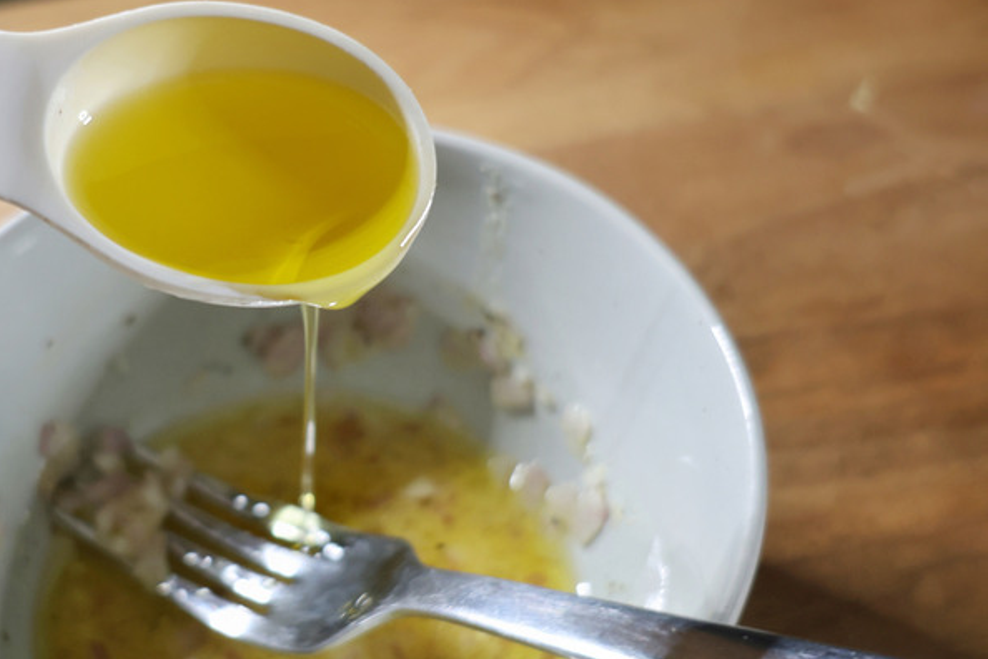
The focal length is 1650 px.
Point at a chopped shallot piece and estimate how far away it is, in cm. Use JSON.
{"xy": [579, 505], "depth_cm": 21.0}
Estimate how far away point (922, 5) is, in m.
0.263
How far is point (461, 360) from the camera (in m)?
0.227
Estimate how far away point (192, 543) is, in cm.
21.3
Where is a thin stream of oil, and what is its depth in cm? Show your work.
Pixel: (308, 406)
Endpoints: (308, 511), (310, 305)
Size in the image = sqrt((310 - 308)**2 + (511 - 305)**2) = 206 px
True size ~ 2.5 cm
Distance from the camera = focal length * true size / size in the image = 1650 * 2.5 / 206 = 20.0 cm
